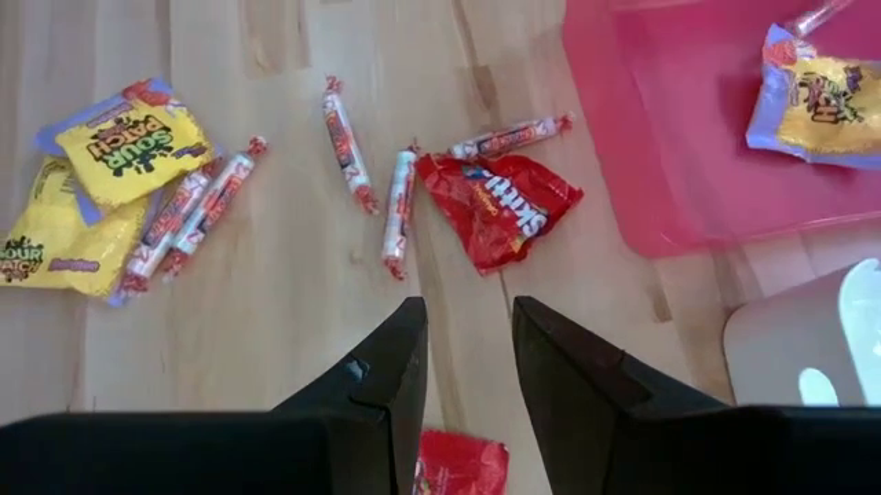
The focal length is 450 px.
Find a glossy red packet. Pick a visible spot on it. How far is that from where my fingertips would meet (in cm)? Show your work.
Where the fingertips would meet: at (482, 321), depth ≈ 10.9 cm
Glossy red packet: at (503, 198), depth ≈ 23.7 cm
Ahead = object depth − fingertip depth = 23.7 − 10.9 = 12.8 cm
Right of the fingertips ≈ 2.4 cm
Down from the fingertips ≈ -4.3 cm
Total distance = √(ahead² + right² + down²) = √(12.8² + 2.4² + (-4.3)²) = 13.7 cm
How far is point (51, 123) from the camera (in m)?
0.266
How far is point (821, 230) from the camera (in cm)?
25.8
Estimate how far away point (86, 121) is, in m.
0.246
